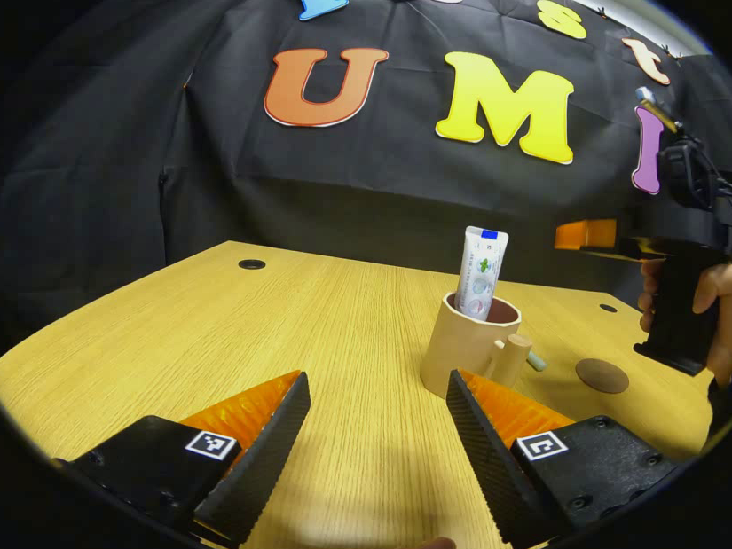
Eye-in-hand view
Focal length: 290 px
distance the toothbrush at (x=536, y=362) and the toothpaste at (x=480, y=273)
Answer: 17 centimetres.
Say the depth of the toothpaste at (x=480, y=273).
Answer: 22 centimetres.
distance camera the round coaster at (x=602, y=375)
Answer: 24 centimetres.
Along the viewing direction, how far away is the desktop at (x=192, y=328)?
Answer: 27 centimetres.
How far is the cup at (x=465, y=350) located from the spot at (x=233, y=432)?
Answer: 18 centimetres.
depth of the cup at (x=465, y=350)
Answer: 21 centimetres.
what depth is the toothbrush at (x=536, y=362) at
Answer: 27 centimetres.
